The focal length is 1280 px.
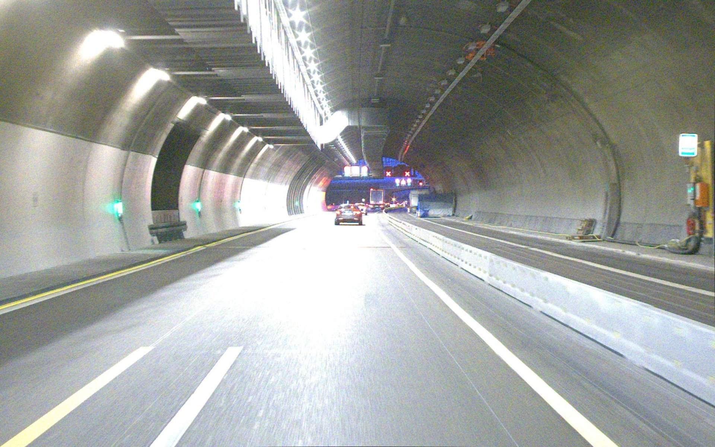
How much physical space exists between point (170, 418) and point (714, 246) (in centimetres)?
2851

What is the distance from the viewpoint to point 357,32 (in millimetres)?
49013

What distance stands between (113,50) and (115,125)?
5.42m

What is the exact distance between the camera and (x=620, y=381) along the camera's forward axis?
426 inches

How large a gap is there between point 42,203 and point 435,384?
1837 cm

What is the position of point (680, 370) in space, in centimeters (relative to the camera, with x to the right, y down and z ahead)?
(266, 124, 1046)

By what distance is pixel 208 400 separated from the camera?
9.65 metres

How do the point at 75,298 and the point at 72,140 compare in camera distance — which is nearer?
the point at 75,298

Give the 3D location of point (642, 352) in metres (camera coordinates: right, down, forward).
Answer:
(2.67, 1.24, 11.85)

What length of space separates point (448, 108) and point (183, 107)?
131 ft

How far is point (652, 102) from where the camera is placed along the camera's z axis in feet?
129

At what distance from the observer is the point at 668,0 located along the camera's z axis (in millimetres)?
30155

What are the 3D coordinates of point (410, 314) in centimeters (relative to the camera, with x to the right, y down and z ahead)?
(76, 129, 1731)

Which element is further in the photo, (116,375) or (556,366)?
(556,366)

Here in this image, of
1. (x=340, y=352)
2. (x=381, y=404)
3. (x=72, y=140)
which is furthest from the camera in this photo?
(x=72, y=140)

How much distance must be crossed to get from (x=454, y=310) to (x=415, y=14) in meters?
26.9

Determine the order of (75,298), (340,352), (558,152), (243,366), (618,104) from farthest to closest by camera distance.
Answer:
(558,152), (618,104), (75,298), (340,352), (243,366)

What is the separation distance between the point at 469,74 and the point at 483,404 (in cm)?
5138

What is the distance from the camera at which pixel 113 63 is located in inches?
1135

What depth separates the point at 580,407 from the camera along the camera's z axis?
952 cm

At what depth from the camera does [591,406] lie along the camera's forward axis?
372 inches

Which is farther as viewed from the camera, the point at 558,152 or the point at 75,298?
the point at 558,152

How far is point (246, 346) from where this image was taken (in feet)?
43.8
